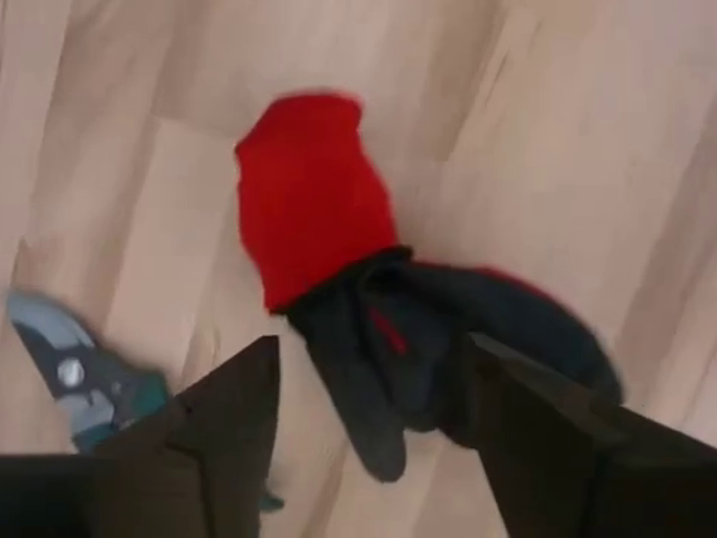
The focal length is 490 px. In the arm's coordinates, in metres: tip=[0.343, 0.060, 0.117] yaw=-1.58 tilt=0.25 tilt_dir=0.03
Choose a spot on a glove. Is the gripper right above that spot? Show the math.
Glove: pixel (380, 308)
Going straight down, the gripper lands at: (357, 300)
Gap right in the picture ≈ 0.008 m
Gap up in the picture ≈ -0.003 m
Picture right, in the arm's axes = (cos(yaw), sin(yaw)) = (cos(-1.58), sin(-1.58)) = (-0.009, -1.000)
Picture up, in the arm's axes = (-sin(yaw), cos(yaw)) = (1.000, -0.009)
Move = gap right × picture right + gap up × picture up = 0.008 × (-0.009, -1.000) + (-0.003) × (1.000, -0.009) = (-0.003, -0.008) m
Goal = tip + move = (0.343, 0.060) + (-0.003, -0.008) = (0.340, 0.052) m
Distance to move = √((-0.003)² + (-0.008)²) = 0.009 m
Lined up (within 0.02 m)? 0.009 < 0.02, so yes
